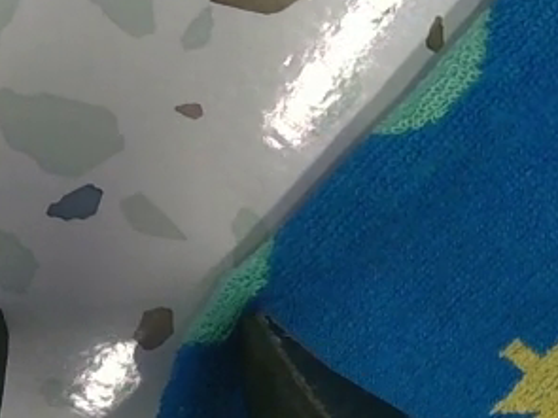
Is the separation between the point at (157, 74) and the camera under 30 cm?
Yes
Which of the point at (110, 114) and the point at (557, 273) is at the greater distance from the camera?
The point at (557, 273)
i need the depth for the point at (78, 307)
Around 14.8 cm
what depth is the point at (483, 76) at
Around 14.5 cm
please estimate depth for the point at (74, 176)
Around 13.9 cm
